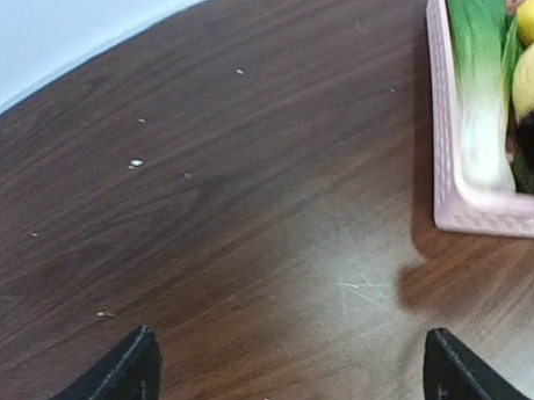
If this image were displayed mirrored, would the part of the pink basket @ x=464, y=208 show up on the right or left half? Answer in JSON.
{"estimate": "left"}
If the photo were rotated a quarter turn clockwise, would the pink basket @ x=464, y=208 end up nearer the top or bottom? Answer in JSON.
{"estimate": "bottom"}
